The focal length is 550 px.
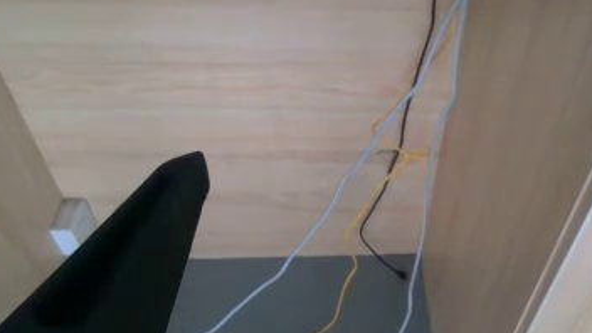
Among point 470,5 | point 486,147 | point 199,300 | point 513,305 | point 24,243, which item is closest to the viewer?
point 513,305

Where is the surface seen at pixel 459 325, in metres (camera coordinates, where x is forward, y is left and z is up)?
(0.891, -0.270, -0.263)

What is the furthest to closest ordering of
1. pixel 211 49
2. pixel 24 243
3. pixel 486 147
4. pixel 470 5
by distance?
pixel 24 243, pixel 211 49, pixel 470 5, pixel 486 147

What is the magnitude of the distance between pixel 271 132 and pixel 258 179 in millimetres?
125

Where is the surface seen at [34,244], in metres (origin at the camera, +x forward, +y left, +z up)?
(1.100, 0.464, -0.144)

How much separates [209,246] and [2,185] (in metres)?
0.438

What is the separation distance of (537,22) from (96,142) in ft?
2.704

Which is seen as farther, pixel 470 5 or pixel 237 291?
pixel 237 291

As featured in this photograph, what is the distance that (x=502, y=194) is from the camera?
677 millimetres

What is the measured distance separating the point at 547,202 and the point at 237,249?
0.877 metres

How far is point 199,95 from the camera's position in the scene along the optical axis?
1024 millimetres

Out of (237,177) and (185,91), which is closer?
(185,91)

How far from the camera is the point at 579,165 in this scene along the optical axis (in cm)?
46.1

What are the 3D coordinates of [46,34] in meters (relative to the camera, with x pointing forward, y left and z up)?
(0.965, 0.382, 0.204)

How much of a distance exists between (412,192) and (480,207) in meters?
0.369

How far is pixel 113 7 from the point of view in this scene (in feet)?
3.028

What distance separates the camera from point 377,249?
4.212 ft

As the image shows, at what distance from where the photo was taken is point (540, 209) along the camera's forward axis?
55.2cm

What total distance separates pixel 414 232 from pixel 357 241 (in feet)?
0.429

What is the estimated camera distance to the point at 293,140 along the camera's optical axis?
1.078m

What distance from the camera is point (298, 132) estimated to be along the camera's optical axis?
41.90 inches

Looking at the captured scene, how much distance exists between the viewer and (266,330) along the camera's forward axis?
119.9 centimetres

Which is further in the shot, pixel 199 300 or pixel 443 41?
pixel 199 300
